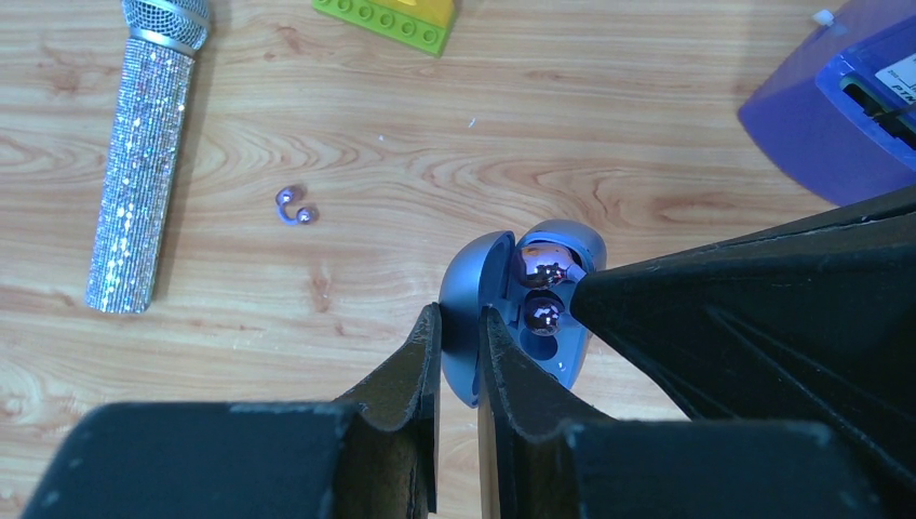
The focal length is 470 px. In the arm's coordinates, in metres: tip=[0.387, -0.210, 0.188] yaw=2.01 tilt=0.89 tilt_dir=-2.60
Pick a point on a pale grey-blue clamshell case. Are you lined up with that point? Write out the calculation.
Pale grey-blue clamshell case: at (476, 314)
Spot straight below the gripper: (493, 288)
Error right in the picture ≈ 0.006 m (as if seen from straight overhead; perspective puts the point's pixel left of the landing spot)
Error up in the picture ≈ 0.004 m
Picture right, in the arm's axes = (cos(yaw), sin(yaw)) = (cos(2.01), sin(2.01)) = (-0.425, 0.905)
Picture up, in the arm's axes = (-sin(yaw), cos(yaw)) = (-0.905, -0.425)
Move = error right × picture right + error up × picture up = 0.006 × (-0.425, 0.905) + 0.004 × (-0.905, -0.425) = (-0.006, 0.004) m
New position = tip + move = (0.387, -0.210) + (-0.006, 0.004) = (0.381, -0.206) m
Distance to move = √((-0.006)² + 0.004²) = 0.007 m
Lined up (within 0.02 m)? 0.007 < 0.02, so yes
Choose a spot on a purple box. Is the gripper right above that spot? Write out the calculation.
Purple box: at (844, 103)
Spot straight below the gripper: (493, 288)
Error right in the picture ≈ 0.178 m
Error up in the picture ≈ 0.100 m
Picture right, in the arm's axes = (cos(yaw), sin(yaw)) = (cos(2.01), sin(2.01)) = (-0.425, 0.905)
Picture up, in the arm's axes = (-sin(yaw), cos(yaw)) = (-0.905, -0.425)
Move = error right × picture right + error up × picture up = 0.178 × (-0.425, 0.905) + 0.100 × (-0.905, -0.425) = (-0.166, 0.119) m
New position = tip + move = (0.387, -0.210) + (-0.166, 0.119) = (0.221, -0.091) m
Distance to move = √((-0.166)² + 0.119²) = 0.204 m
Lined up (within 0.02 m)? 0.204 ≥ 0.02, so no
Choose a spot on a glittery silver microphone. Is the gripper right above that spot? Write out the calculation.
Glittery silver microphone: at (146, 162)
Spot straight below the gripper: (493, 288)
Error right in the picture ≈ -0.234 m
Error up in the picture ≈ 0.083 m
Picture right, in the arm's axes = (cos(yaw), sin(yaw)) = (cos(2.01), sin(2.01)) = (-0.425, 0.905)
Picture up, in the arm's axes = (-sin(yaw), cos(yaw)) = (-0.905, -0.425)
Move = error right × picture right + error up × picture up = -0.234 × (-0.425, 0.905) + 0.083 × (-0.905, -0.425) = (0.024, -0.247) m
New position = tip + move = (0.387, -0.210) + (0.024, -0.247) = (0.411, -0.457) m
Distance to move = √(0.024² + (-0.247)²) = 0.248 m
Lined up (within 0.02 m)? 0.248 ≥ 0.02, so no
